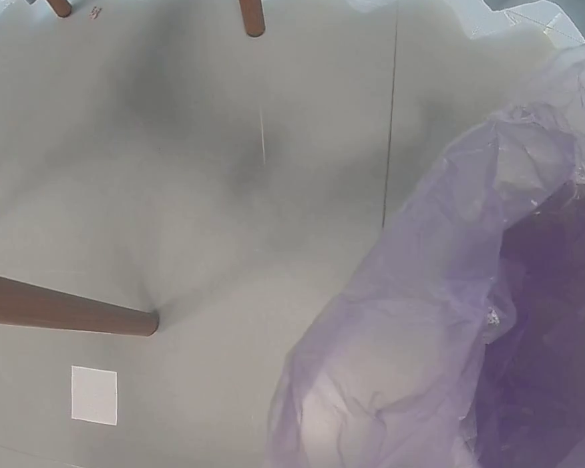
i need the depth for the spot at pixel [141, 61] Its depth is about 479 mm.
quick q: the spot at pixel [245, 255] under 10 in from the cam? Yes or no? no
